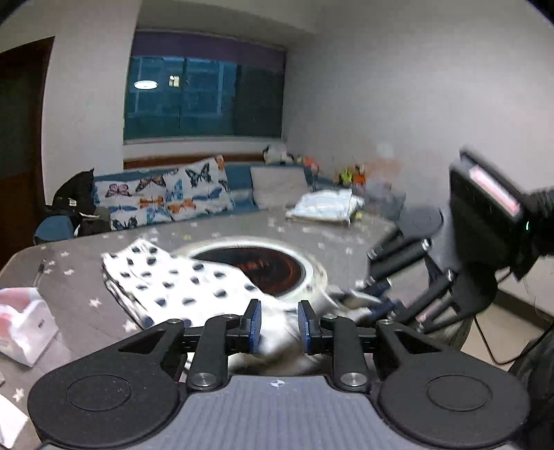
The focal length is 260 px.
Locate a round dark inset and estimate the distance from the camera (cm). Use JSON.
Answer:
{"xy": [274, 267], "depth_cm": 50.9}

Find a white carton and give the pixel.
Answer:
[24,325]

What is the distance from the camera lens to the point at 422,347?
0.253 ft

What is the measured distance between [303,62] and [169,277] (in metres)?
3.283

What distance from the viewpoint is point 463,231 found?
0.192 m

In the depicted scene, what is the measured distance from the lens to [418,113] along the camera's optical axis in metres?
1.734

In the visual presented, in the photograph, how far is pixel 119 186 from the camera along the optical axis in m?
1.682

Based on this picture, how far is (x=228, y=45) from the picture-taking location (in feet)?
8.003

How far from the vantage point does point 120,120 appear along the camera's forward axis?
1682 mm

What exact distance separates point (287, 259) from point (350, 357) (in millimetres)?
472

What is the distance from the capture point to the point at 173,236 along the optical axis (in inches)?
24.53

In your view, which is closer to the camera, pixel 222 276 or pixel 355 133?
pixel 222 276

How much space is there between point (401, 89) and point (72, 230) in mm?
2708

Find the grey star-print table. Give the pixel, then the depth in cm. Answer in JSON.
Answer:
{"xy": [80, 277], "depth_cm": 39.0}

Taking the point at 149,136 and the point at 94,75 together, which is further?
the point at 149,136

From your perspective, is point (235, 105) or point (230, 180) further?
point (235, 105)

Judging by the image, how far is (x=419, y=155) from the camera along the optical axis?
72.59 inches

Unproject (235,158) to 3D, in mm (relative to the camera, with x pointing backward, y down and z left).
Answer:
(-2591, -891, 453)

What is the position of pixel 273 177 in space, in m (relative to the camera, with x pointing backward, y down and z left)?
(-2.372, -0.613, 0.057)

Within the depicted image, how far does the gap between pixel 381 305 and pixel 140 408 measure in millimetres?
203
